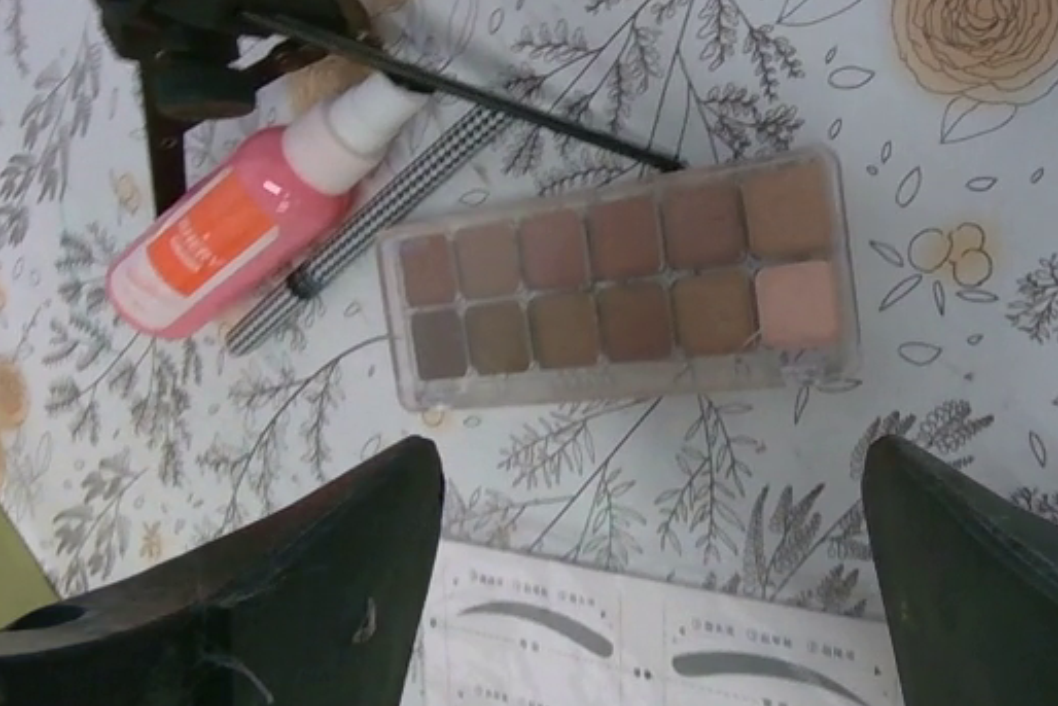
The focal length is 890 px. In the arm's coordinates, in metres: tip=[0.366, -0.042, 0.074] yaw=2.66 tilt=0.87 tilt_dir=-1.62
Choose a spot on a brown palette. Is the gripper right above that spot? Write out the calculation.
Brown palette: pixel (657, 287)
Where the gripper would land: (789, 395)
Gap right in the picture: about -0.031 m
Gap up in the picture: about 0.025 m
Picture right, in the arm's axes = (cos(yaw), sin(yaw)) = (cos(2.66), sin(2.66)) = (-0.886, 0.463)
Picture up, in the arm's axes = (-sin(yaw), cos(yaw)) = (-0.463, -0.886)
Move = gap right * picture right + gap up * picture up = -0.031 * (-0.886, 0.463) + 0.025 * (-0.463, -0.886) = (0.016, -0.037) m
New position = tip + move = (0.366, -0.042) + (0.016, -0.037) = (0.382, -0.079) m
Length of the move = sqrt(0.016^2 + (-0.037)^2) = 0.040 m
Lined up (within 0.02 m)? 0.040 >= 0.02, so no
